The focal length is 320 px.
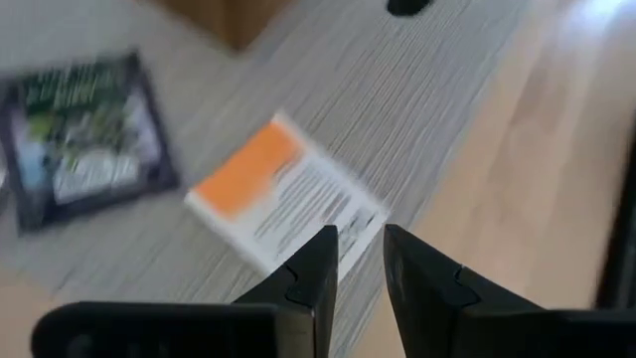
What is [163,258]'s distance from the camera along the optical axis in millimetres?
150

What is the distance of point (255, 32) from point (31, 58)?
0.373 ft

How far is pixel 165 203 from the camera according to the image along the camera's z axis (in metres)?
0.16

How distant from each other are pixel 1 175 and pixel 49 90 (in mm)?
45

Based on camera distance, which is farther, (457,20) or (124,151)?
(457,20)

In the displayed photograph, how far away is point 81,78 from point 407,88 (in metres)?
0.19

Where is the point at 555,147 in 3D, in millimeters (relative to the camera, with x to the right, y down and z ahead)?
(177, -26, 241)

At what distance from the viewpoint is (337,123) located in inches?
7.71

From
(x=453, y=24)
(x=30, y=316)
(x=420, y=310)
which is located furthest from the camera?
(x=453, y=24)

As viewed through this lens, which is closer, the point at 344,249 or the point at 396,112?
the point at 344,249

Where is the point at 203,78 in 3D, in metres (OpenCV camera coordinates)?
(-0.066, -0.059, 0.180)

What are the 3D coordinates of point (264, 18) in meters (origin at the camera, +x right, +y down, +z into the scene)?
(-0.034, -0.100, 0.194)

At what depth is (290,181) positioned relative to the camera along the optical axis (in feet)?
0.58

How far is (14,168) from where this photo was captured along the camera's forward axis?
0.14 meters

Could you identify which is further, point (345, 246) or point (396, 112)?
point (396, 112)

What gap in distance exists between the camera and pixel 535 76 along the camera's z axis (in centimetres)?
25.4

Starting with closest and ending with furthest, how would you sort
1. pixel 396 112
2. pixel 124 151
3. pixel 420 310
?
pixel 420 310, pixel 124 151, pixel 396 112

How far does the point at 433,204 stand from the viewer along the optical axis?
19.9 cm

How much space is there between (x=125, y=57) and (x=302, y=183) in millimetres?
117

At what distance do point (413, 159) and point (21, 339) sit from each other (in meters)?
0.21

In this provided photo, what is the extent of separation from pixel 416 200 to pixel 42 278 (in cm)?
19.0

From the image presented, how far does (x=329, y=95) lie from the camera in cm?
20.0

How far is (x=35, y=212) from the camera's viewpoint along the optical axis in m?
0.14
